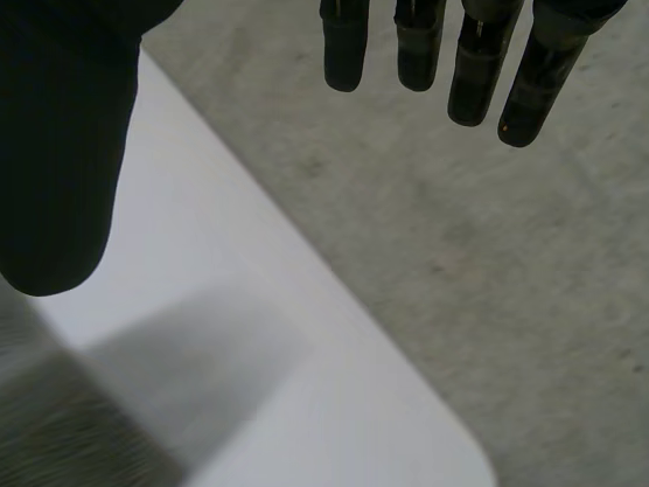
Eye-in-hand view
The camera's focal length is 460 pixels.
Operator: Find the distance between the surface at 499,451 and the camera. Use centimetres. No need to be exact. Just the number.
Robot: 59
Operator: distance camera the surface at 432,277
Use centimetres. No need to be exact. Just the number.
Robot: 57
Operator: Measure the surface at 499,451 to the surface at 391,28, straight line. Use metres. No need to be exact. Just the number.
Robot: 0.55
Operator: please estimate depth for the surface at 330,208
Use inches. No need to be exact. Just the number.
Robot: 24
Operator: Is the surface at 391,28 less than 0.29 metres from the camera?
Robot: nope
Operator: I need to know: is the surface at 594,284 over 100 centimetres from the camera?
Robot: nope
